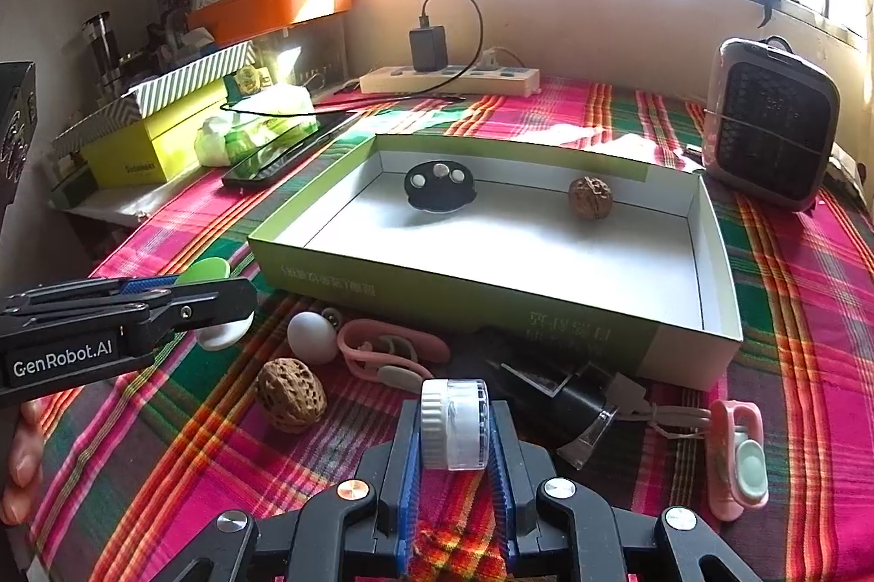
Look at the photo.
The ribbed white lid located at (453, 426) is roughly 1.9 cm across.
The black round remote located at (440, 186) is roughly 4.6 cm across.
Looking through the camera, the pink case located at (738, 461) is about 10.6 cm away.
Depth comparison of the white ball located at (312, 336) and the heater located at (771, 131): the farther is the heater.
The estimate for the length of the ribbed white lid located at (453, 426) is 2.6 cm.
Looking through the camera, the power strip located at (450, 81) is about 46.4 cm away.
